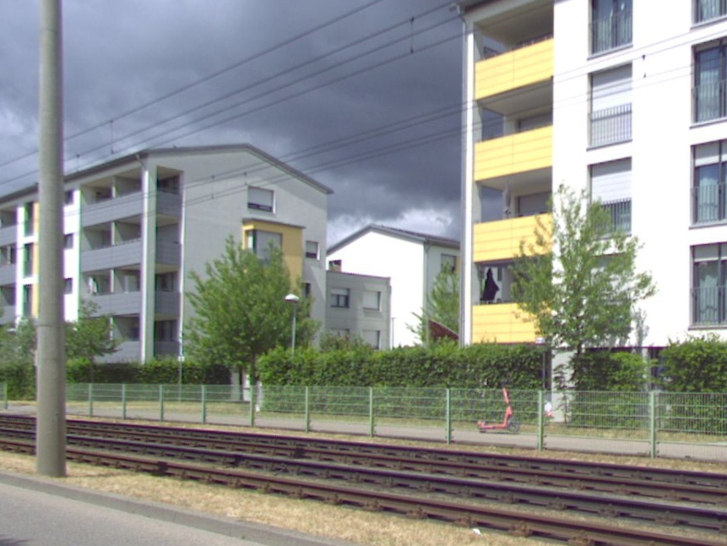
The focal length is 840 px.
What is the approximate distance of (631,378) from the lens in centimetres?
1971

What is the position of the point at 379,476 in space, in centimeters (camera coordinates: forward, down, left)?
(1426, 333, -28)

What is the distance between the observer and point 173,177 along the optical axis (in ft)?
168

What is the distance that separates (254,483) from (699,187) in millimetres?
15979

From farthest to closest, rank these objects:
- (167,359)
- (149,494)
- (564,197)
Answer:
(167,359), (564,197), (149,494)

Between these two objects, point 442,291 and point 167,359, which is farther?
point 442,291

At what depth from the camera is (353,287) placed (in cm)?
5968

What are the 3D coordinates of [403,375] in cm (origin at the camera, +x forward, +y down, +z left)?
(2630, 309, -126)

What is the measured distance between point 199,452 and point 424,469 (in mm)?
5980

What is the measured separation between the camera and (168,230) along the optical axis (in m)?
53.0

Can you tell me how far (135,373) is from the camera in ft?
152

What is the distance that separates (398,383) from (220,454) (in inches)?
352

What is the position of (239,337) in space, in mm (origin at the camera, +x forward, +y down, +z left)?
(32932, 2398, 4520)

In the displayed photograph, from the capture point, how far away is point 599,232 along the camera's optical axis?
22.8 metres

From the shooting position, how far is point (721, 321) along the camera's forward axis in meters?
21.3

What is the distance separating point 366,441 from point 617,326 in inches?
274

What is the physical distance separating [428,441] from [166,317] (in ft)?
108

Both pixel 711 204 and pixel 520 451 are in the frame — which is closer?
pixel 520 451

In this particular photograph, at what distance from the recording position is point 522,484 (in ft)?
38.8

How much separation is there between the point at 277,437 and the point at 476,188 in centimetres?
1150

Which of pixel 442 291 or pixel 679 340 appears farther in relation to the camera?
pixel 442 291

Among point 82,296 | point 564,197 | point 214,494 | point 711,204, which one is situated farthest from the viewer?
point 82,296

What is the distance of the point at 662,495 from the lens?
1000cm
